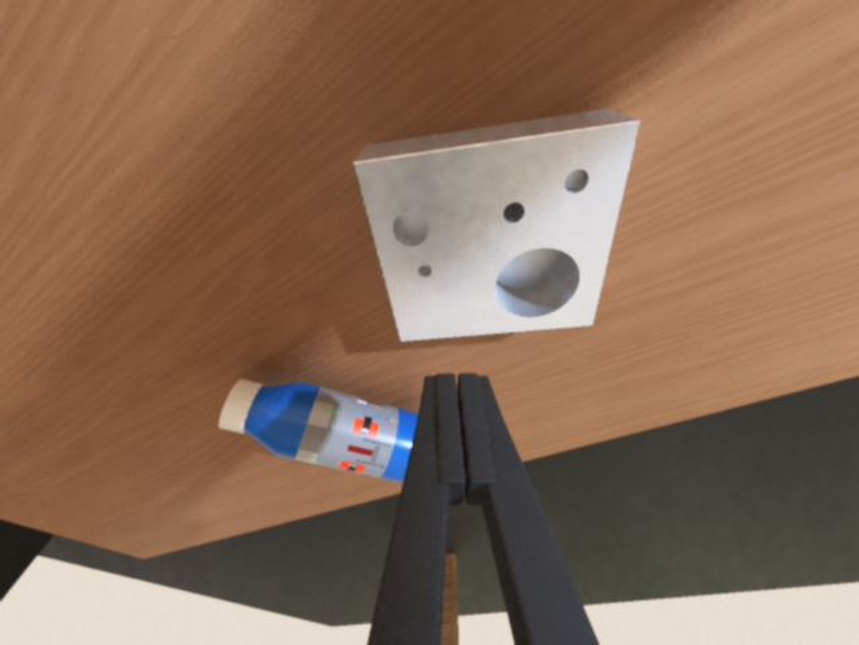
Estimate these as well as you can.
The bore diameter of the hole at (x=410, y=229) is 0.014m.
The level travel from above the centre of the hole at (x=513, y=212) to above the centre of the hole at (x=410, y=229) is 0.038m.
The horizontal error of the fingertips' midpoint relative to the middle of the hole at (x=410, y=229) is 0.041m.
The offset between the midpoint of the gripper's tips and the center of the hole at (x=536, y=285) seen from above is 0.037m.
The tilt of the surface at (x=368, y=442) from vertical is 40 degrees.
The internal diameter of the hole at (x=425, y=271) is 0.006m.
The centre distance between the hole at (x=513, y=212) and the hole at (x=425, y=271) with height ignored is 0.040m.
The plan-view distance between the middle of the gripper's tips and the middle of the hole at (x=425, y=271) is 0.023m.
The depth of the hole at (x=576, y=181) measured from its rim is 0.005m.
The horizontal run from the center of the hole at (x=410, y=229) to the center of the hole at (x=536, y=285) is 0.057m.
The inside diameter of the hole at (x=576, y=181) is 0.008m.
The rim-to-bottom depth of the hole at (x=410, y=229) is 0.006m.
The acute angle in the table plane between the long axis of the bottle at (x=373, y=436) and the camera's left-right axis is 23 degrees.
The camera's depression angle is 50 degrees.
